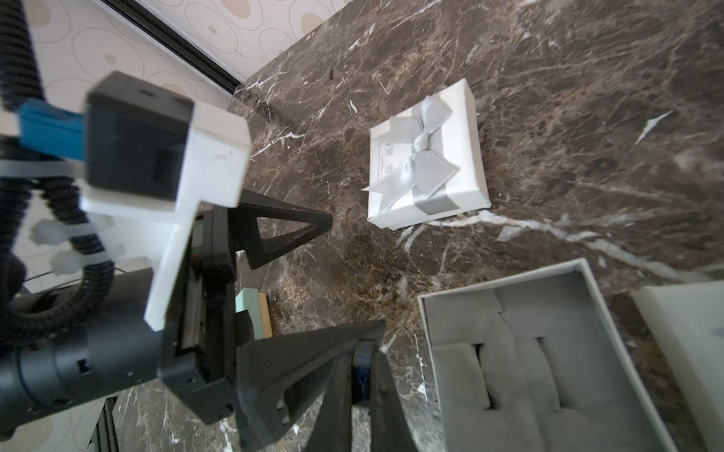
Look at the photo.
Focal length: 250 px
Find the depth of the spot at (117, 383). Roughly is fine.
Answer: The spot at (117, 383) lies at roughly 120 millimetres from the camera.
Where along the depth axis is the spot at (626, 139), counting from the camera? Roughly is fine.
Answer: The range from the camera to the spot at (626, 139) is 127 millimetres.
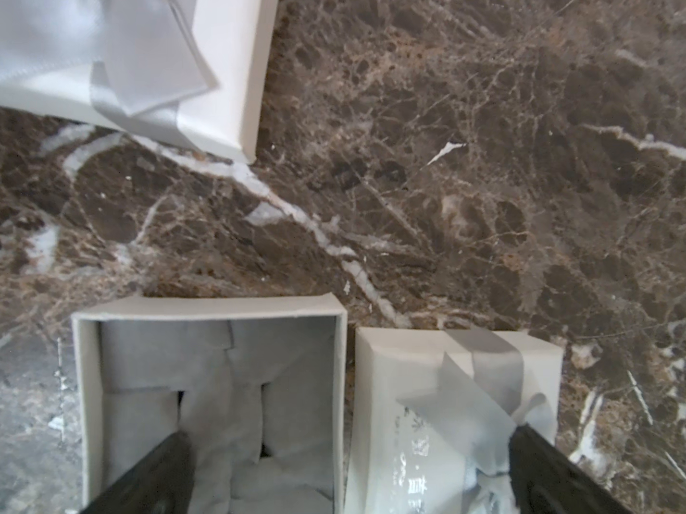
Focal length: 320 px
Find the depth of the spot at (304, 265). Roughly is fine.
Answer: The spot at (304, 265) lies at roughly 127 millimetres from the camera.
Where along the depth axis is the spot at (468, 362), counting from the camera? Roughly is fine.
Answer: The range from the camera to the spot at (468, 362) is 110 millimetres.
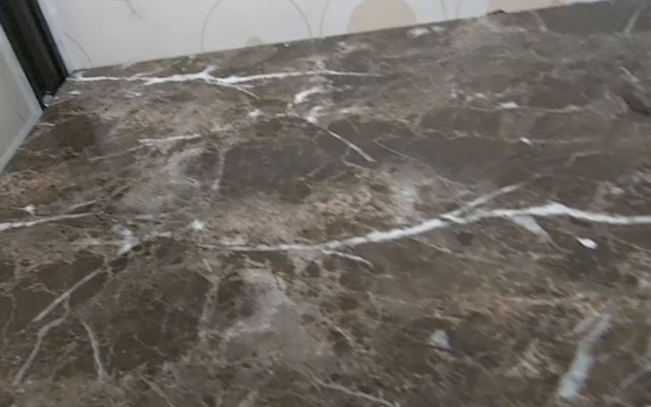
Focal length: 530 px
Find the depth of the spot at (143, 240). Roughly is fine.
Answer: The spot at (143, 240) lies at roughly 295 millimetres from the camera.
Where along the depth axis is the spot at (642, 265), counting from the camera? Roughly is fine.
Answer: The range from the camera to the spot at (642, 265) is 259 millimetres.
